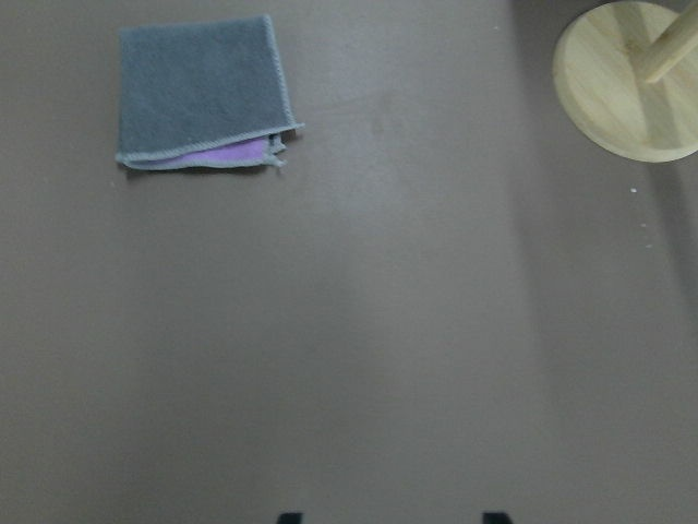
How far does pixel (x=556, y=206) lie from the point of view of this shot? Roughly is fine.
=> approx. 392mm
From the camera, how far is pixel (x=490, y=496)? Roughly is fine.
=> approx. 336mm
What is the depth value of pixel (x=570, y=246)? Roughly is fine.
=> approx. 385mm
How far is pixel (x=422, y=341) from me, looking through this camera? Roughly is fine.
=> approx. 360mm
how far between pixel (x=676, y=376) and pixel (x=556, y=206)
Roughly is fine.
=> approx. 149mm
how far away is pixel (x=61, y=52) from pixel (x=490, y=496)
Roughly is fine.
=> approx. 463mm
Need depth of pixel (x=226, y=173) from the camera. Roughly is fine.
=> approx. 384mm
